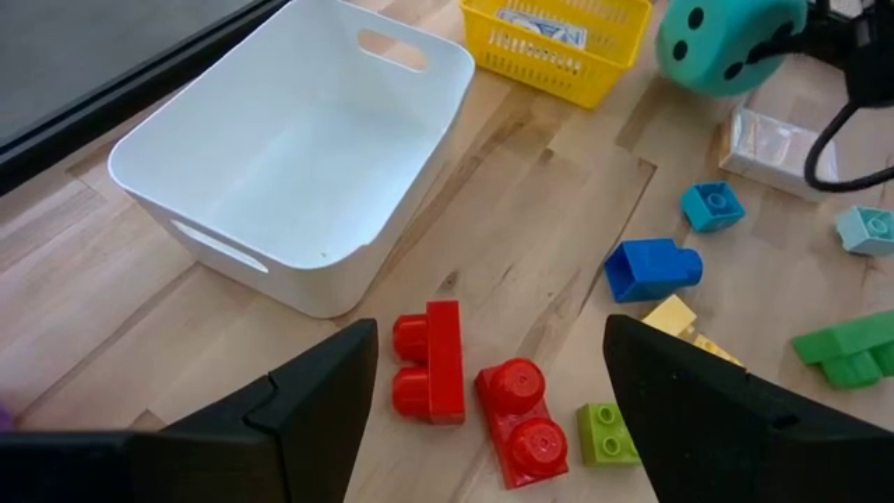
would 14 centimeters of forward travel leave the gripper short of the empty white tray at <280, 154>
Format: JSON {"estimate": true}
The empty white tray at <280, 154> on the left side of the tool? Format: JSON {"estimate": true}
